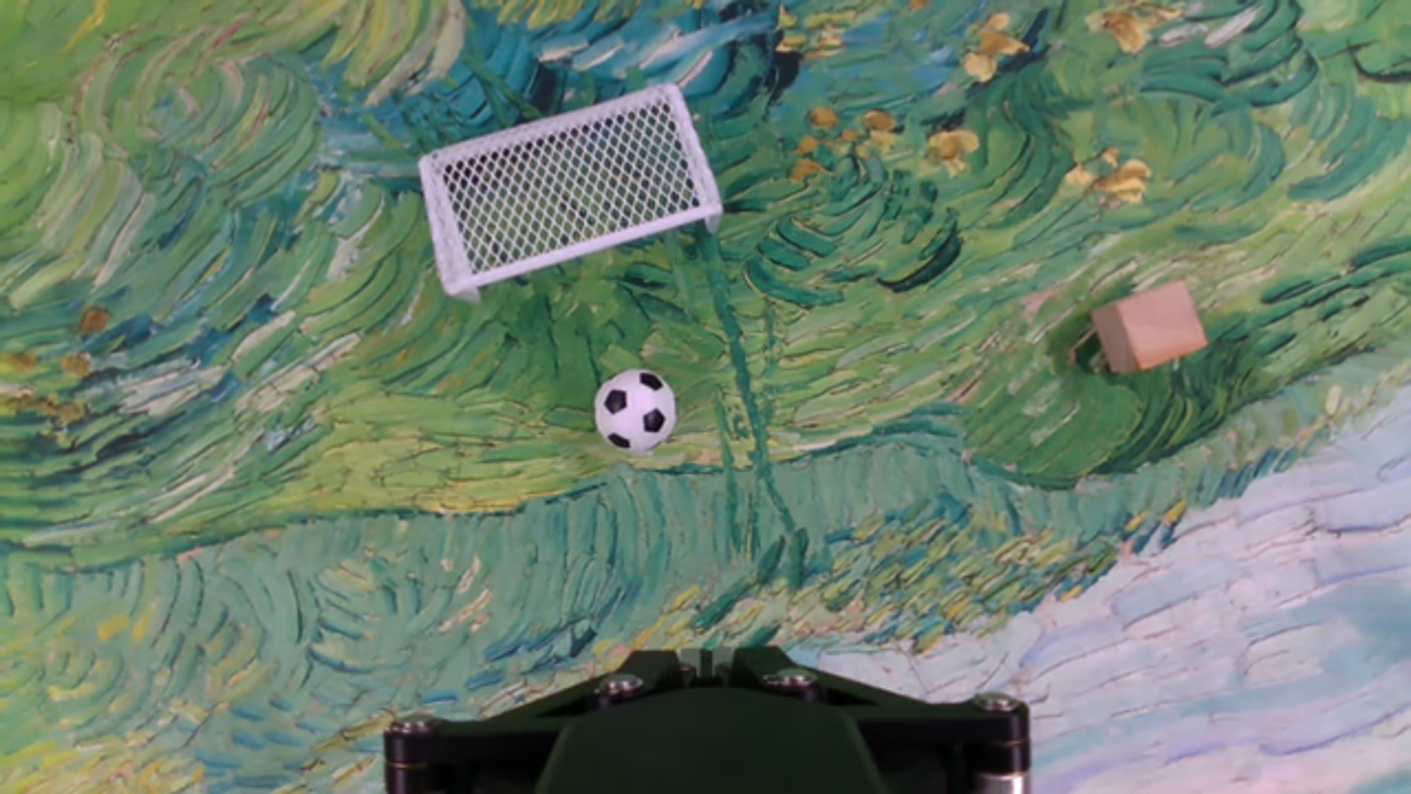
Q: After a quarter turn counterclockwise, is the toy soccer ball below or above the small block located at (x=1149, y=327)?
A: below
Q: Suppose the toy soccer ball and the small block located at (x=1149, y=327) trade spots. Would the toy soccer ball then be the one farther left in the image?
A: no
